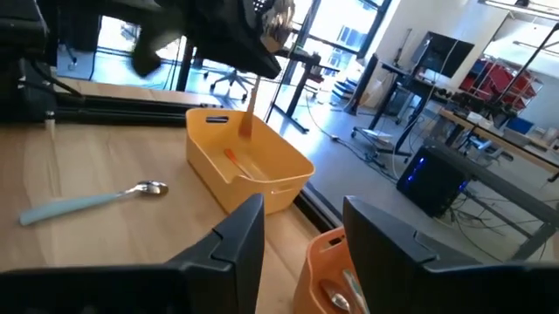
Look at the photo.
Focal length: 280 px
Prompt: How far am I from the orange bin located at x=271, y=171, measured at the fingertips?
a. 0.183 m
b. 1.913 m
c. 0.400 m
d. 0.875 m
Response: c

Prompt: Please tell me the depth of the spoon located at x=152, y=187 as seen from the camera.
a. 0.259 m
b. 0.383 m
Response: b

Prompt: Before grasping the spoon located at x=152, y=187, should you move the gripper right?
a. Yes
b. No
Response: b

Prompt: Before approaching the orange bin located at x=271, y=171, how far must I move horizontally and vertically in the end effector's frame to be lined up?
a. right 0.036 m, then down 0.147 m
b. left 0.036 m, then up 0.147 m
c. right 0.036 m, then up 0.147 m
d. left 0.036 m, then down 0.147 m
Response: d

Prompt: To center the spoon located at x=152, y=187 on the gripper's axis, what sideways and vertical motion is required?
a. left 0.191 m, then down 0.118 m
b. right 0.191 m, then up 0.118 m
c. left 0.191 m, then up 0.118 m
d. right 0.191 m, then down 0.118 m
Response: a

